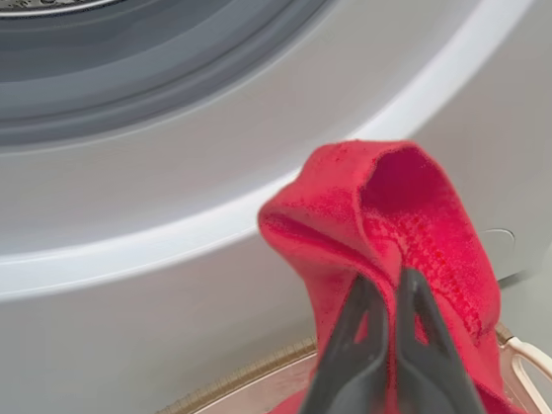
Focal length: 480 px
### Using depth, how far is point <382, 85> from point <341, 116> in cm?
Taking depth into account, point <382, 85> and point <341, 116> are 3 centimeters apart.

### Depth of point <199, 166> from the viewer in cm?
The distance between the lens and point <199, 166> is 27 centimeters.

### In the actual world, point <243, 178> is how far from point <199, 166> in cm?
Point <199, 166> lies at a distance from point <243, 178> of about 2 centimeters.

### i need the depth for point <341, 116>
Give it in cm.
In camera coordinates, point <341, 116> has a depth of 25 centimeters.

